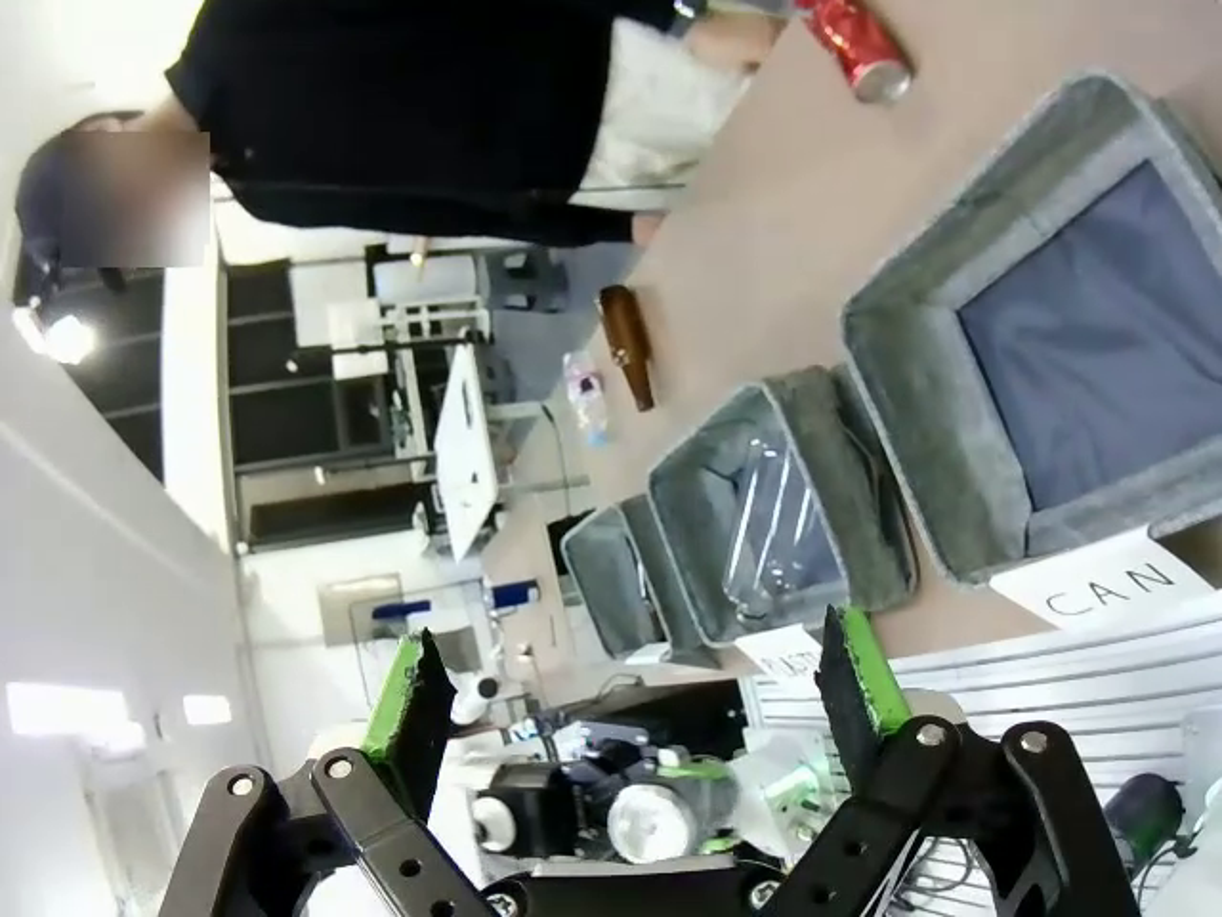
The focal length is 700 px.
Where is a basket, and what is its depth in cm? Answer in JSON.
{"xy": [902, 331], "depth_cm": 48.5}
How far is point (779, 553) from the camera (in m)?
0.751
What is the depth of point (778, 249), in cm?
67.6
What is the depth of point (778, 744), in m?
0.996
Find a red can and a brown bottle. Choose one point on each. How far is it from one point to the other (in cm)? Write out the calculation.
Red can: at (854, 48), depth ≈ 46.0 cm
Brown bottle: at (629, 342), depth ≈ 97.9 cm
Difference across the image ≈ 22.9 cm
Depth difference = 97.9 − 46.0 = 51.9 cm
Straight-line distance = √(difference across the image² + depth difference²) = √(22.9² + 51.9²) = 56.7 cm
